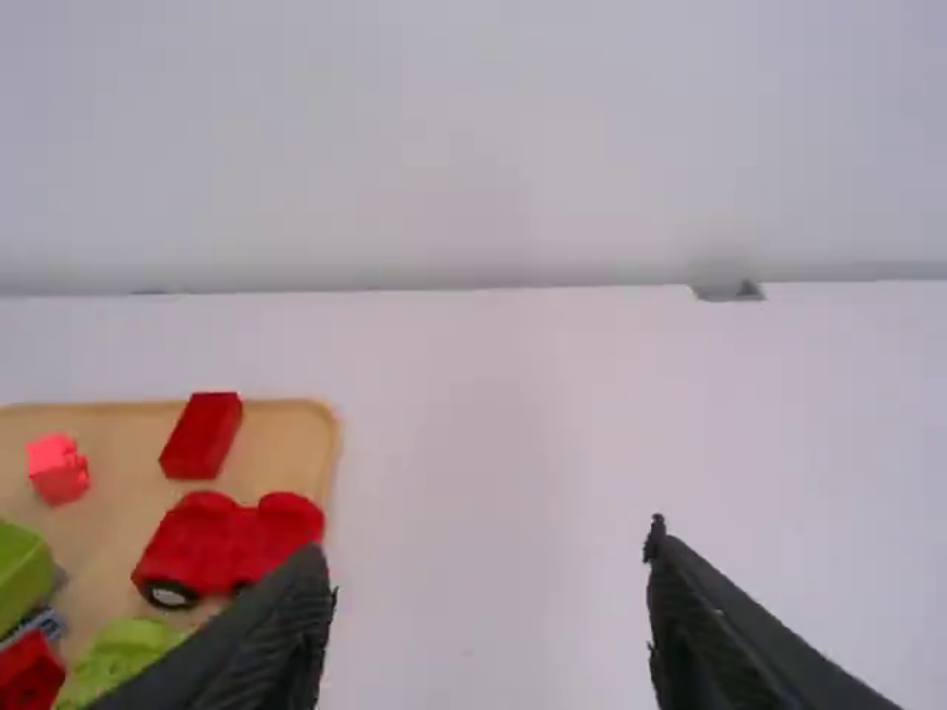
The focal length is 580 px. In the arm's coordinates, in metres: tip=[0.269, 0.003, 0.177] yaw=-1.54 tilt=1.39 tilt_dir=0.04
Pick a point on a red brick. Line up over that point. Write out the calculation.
Red brick: at (201, 435)
Where the gripper would land: below the picture
Offset right in the picture ≈ -0.193 m
Offset up in the picture ≈ 0.221 m
Picture right, in the arm's axes = (cos(yaw), sin(yaw)) = (cos(-1.54), sin(-1.54)) = (0.031, -1.000)
Picture up, in the arm's axes = (-sin(yaw), cos(yaw)) = (1.000, 0.031)
Move = offset right * picture right + offset up * picture up = -0.193 * (0.031, -1.000) + 0.221 * (1.000, 0.031) = (0.215, 0.200) m
Goal = tip + move = (0.269, 0.003) + (0.215, 0.200) = (0.484, 0.203) m
Length of the move = sqrt(0.215^2 + 0.200^2) = 0.294 m
Lined up to begin with (within 0.02 m)? 0.294 >= 0.02, so no
